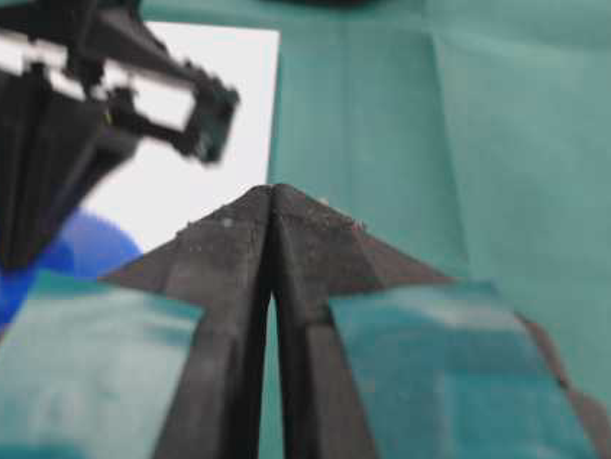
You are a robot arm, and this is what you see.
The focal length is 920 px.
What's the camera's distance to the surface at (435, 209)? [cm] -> 48 centimeters.
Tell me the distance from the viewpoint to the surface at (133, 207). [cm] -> 46 centimeters.
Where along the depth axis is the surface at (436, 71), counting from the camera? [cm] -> 59 centimeters.
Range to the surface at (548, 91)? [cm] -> 59 centimeters.
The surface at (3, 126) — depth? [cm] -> 36 centimeters.
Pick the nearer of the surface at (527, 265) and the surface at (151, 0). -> The surface at (527, 265).
